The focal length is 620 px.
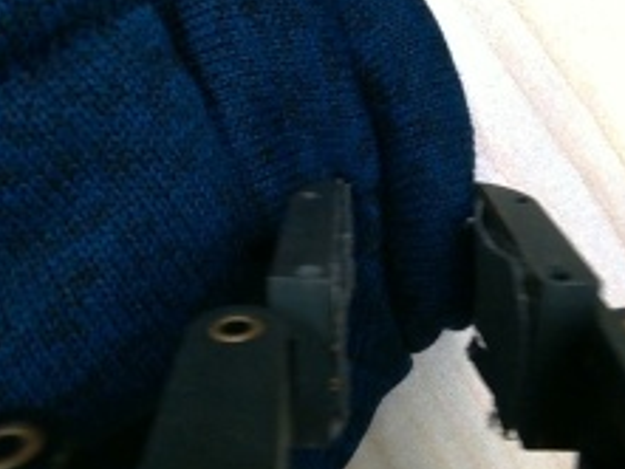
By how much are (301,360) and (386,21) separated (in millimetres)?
52

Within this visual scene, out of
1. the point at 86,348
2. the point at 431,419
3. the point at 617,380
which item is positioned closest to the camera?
the point at 617,380

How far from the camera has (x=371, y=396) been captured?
0.329 ft

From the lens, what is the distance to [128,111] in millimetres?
98

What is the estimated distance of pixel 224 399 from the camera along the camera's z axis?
0.196ft

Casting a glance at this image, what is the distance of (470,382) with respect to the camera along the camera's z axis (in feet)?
0.408

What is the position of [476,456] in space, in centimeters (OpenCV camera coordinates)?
(3.3, 4.4, 12.4)

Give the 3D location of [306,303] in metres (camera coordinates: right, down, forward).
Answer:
(-0.001, 0.008, 0.073)

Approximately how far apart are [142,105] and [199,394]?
0.054 m

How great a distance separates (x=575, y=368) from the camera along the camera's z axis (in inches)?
2.89

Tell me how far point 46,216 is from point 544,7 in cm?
10.7

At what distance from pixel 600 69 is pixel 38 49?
111 mm

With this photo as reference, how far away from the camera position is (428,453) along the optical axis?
123mm

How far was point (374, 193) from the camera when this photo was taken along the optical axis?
95mm

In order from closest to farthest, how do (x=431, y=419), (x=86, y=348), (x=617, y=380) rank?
(x=617, y=380), (x=86, y=348), (x=431, y=419)

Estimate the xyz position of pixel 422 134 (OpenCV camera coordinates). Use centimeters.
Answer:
(1.7, -1.5, 9.2)

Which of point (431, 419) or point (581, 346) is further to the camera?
point (431, 419)

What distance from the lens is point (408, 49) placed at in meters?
0.091

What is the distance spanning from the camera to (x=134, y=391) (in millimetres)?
88

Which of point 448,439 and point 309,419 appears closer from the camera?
point 309,419

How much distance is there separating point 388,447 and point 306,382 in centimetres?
5.5

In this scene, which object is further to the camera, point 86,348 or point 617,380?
point 86,348
